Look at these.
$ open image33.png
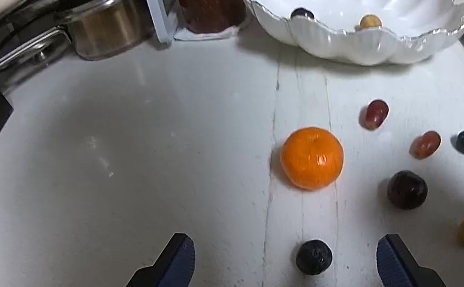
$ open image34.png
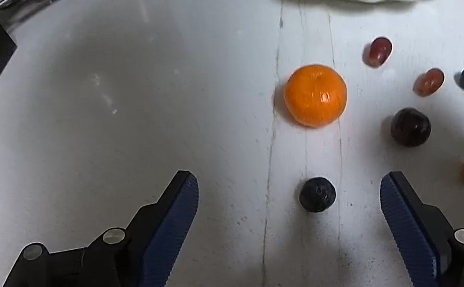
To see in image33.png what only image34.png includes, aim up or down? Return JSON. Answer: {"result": "down"}
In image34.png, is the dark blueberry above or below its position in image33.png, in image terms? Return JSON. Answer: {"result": "above"}
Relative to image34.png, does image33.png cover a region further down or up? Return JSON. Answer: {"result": "up"}
